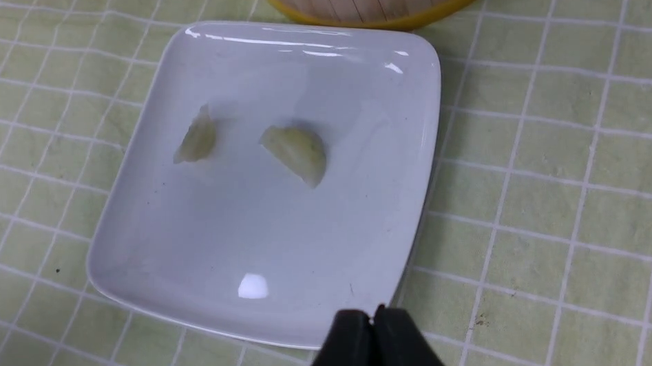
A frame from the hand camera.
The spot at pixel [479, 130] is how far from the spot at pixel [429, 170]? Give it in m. 0.051 meters
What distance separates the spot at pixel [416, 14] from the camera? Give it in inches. 18.2 inches
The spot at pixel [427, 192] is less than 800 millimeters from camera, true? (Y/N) Y
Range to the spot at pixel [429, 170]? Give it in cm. 41.1 centimeters
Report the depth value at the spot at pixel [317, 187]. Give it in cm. 44.7 centimeters
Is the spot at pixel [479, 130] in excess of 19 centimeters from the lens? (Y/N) Y
